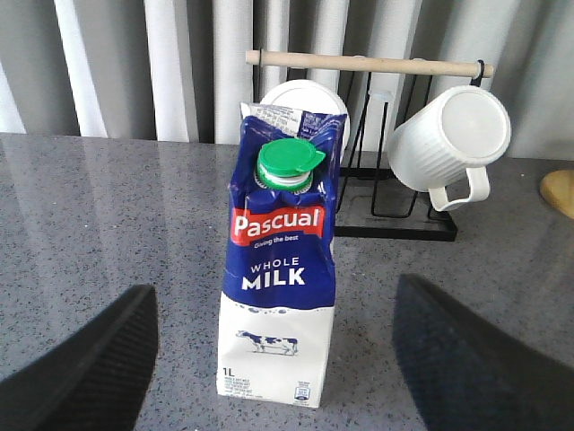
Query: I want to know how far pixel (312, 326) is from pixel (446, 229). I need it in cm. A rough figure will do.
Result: Looks like 28 centimeters.
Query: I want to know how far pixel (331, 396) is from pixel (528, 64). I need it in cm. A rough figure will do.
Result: Looks like 53 centimeters.
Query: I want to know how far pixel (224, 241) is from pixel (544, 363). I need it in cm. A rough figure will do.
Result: Looks like 40 centimeters.
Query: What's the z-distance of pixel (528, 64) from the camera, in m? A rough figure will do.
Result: 0.61 meters or so.
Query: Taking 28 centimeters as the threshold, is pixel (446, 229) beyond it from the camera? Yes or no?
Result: Yes.
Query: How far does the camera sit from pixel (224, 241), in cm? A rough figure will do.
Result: I'd estimate 45 centimeters.
